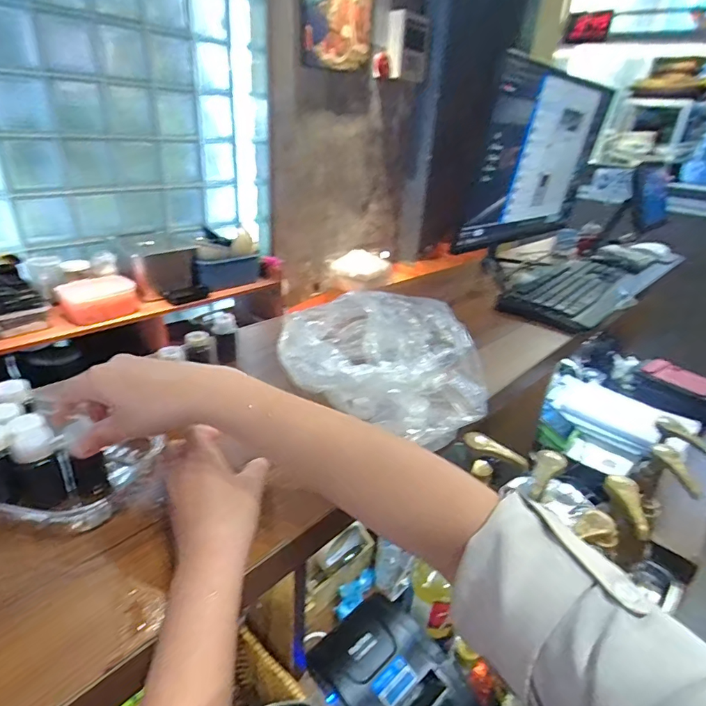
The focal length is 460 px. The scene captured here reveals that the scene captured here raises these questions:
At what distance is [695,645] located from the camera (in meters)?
0.216

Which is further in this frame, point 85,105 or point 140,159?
point 140,159

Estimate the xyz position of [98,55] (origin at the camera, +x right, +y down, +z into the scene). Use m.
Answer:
(-0.913, -1.068, 1.639)

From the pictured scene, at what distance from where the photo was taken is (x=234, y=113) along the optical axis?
6.882 ft

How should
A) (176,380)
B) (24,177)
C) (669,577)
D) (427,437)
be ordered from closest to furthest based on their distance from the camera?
(176,380), (427,437), (669,577), (24,177)

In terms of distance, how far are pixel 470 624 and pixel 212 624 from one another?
0.154 metres

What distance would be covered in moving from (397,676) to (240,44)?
234.4cm

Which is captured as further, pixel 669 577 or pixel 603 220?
pixel 603 220

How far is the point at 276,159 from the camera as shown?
247.2 centimetres

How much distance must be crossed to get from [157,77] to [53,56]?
1.159 feet

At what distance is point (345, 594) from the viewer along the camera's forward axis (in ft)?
2.376

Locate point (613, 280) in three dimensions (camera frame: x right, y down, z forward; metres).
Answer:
(0.563, -0.155, 0.986)

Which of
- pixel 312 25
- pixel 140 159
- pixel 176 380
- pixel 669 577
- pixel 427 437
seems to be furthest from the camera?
pixel 312 25

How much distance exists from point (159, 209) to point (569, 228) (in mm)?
1595

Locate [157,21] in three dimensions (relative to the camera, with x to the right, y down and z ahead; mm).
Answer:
(-749, -1272, 1751)

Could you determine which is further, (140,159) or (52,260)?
(140,159)

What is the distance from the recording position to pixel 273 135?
241.6 centimetres

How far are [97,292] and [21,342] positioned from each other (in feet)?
0.917

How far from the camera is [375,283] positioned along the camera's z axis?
2658 millimetres

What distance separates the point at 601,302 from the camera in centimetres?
88.7

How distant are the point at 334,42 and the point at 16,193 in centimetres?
172.3

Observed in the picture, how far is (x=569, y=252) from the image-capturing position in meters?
1.255

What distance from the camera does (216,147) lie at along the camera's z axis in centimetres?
206.6
